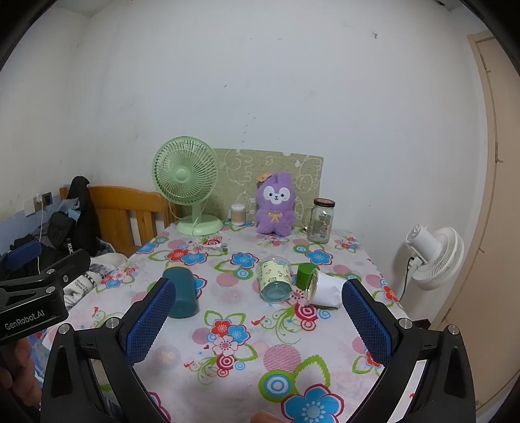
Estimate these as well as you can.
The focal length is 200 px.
<question>Once the image is turned upside down by a half-turn rotation, is the green fan on the right or left of the purple plush toy?
1) left
2) right</question>
<answer>2)</answer>
<question>Seen from the camera, which direction should I sweep my arm to get from the dark teal cup over to the purple plush toy: left or right?
1) left
2) right</question>
<answer>2)</answer>
<question>If a waterline drawn on the image rose steadily from its bottom edge, which of the green fan or the dark teal cup would it reach first?
1) the dark teal cup
2) the green fan</question>
<answer>1)</answer>
<question>If a radar at the camera scanned the scene, which of the dark teal cup or the purple plush toy would give the longer echo delay?
1) the purple plush toy
2) the dark teal cup</question>
<answer>1)</answer>
